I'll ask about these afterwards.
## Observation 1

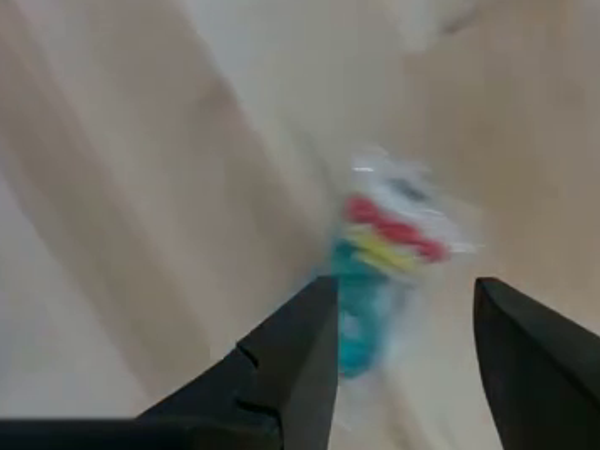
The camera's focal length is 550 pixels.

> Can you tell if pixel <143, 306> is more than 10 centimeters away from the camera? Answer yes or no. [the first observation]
yes
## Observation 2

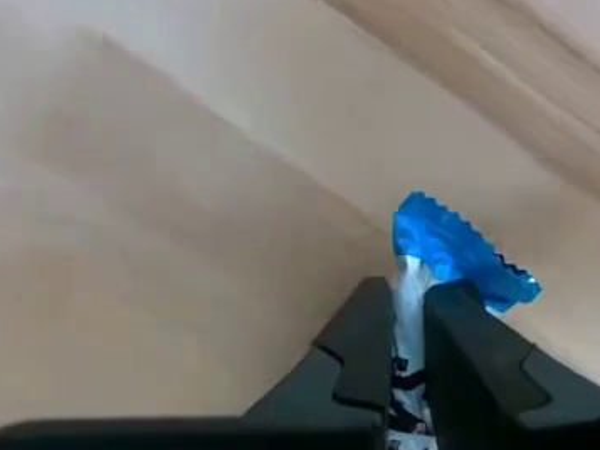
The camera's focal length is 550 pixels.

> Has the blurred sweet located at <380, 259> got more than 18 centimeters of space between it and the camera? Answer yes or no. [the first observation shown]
no
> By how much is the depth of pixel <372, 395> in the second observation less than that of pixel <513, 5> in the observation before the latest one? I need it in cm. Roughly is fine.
7 centimeters
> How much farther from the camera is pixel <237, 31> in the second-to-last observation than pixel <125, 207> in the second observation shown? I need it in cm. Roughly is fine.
3 centimeters
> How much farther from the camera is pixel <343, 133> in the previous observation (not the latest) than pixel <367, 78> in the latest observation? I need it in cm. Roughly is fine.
3 centimeters
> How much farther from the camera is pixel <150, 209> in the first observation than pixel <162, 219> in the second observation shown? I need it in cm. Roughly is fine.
4 centimeters
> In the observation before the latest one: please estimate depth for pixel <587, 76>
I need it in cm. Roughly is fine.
13 centimeters
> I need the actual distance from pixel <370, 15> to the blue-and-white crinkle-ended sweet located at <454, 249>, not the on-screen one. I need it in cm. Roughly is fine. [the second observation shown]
5 centimeters
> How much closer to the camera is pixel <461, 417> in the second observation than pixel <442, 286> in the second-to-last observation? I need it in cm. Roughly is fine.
7 centimeters
